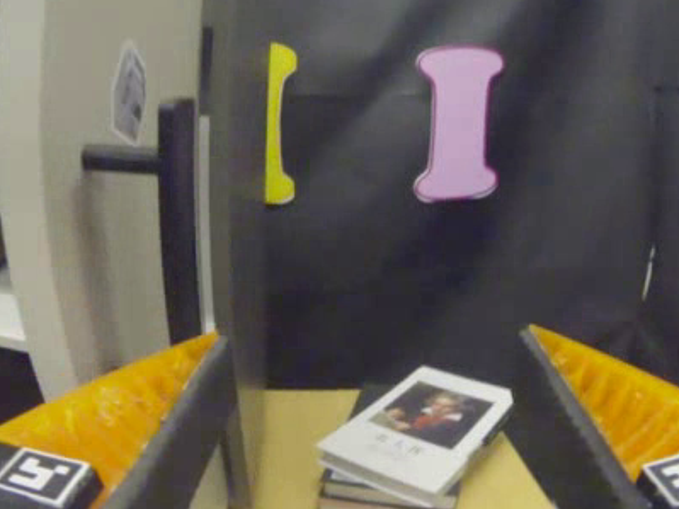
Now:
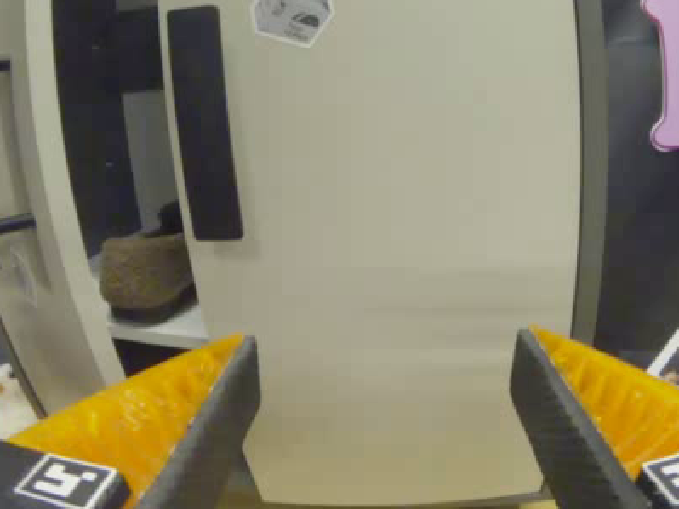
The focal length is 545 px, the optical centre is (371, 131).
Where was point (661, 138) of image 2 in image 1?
[424, 190]
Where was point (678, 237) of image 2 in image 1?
[439, 283]
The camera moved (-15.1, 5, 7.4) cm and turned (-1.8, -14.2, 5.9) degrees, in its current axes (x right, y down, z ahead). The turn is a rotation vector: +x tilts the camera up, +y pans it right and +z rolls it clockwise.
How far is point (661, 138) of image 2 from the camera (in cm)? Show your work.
Match in image 1: (424, 190)
Lens distortion: too large to triangulate
Depth by eye ≈ 81.8 cm
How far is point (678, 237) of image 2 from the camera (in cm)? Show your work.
Match in image 1: (439, 283)
Lens distortion: too large to triangulate
Depth by eye ≈ 83.9 cm
